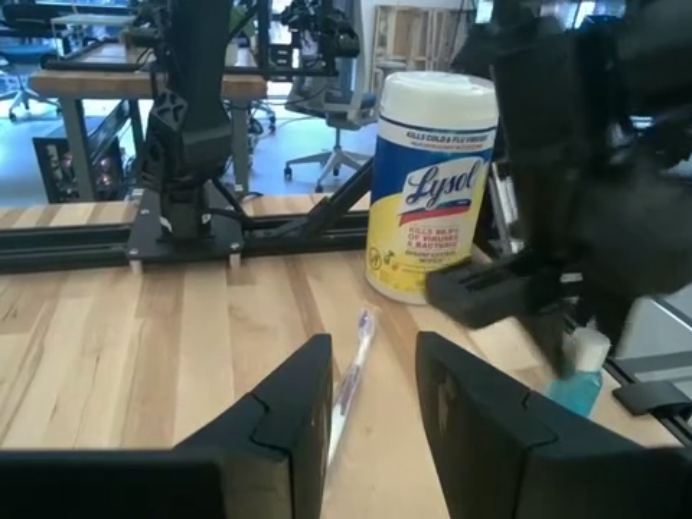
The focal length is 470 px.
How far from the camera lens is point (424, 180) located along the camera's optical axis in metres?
0.416

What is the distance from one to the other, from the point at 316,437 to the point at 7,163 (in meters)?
3.835

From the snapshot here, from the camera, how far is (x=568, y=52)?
221mm

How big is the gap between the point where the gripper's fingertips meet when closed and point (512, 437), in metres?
0.049

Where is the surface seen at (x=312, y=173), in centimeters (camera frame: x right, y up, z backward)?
(-22.7, 56.8, -310.1)

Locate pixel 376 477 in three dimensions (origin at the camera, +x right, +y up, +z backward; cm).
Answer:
(2.0, -14.4, -30.5)

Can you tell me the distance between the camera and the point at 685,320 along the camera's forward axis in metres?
2.063

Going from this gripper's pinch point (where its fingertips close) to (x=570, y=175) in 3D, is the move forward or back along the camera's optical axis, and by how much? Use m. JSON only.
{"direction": "forward", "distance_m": 0.129}

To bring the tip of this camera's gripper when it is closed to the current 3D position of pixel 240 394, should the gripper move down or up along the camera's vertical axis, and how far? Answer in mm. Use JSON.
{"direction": "down", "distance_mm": 85}

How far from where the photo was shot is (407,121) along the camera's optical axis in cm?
40.3

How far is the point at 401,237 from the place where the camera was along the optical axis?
0.448 meters

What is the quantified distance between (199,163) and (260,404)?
44.0cm

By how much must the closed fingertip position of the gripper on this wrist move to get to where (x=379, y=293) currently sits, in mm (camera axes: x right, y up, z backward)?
(28, -16, -386)

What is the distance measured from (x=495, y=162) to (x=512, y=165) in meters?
0.298

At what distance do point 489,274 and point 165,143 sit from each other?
1.127ft

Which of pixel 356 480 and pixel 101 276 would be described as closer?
pixel 356 480

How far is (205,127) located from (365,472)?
34.5cm

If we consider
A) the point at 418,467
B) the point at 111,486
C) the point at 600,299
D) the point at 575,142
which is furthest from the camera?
the point at 418,467

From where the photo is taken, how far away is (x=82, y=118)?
1.615 m

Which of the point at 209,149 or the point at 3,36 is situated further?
the point at 3,36

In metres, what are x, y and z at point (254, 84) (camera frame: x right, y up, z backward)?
(-0.316, 0.602, -1.599)

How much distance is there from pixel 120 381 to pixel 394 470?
0.731ft

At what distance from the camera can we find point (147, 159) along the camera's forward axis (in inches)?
18.58

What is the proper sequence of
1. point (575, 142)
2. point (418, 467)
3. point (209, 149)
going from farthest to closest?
point (209, 149)
point (418, 467)
point (575, 142)

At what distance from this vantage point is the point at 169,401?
0.350 meters

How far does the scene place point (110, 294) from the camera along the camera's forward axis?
1.527 feet
